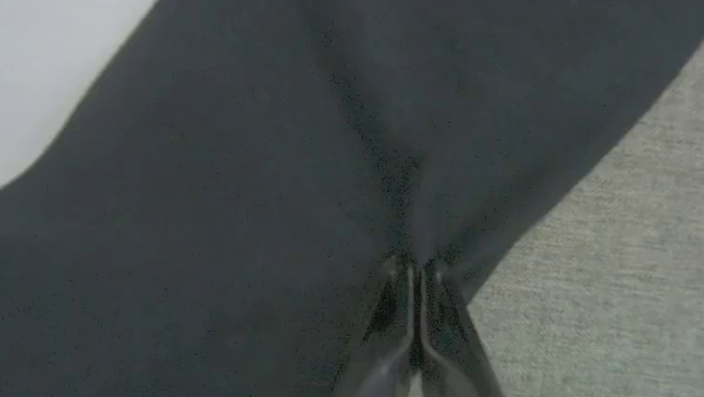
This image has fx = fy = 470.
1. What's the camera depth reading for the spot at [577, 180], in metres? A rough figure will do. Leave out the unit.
0.10
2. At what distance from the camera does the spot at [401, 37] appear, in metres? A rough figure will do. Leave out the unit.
0.11
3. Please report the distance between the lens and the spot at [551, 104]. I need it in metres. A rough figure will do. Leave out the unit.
0.10
